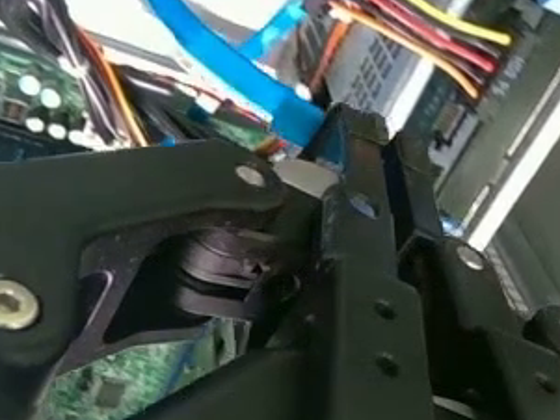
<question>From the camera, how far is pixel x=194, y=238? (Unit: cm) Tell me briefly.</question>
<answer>About 10.6 centimetres from the camera.</answer>
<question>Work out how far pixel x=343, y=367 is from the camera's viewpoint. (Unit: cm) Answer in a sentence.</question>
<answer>It's about 7.7 centimetres away.</answer>
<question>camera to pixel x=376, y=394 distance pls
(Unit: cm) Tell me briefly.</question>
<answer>7.6 centimetres from the camera.</answer>
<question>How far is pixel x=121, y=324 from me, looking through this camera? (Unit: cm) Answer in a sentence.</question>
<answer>The camera is 10.3 centimetres from pixel x=121, y=324.</answer>
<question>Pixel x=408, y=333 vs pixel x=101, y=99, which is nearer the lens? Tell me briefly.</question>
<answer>Should be pixel x=408, y=333.</answer>
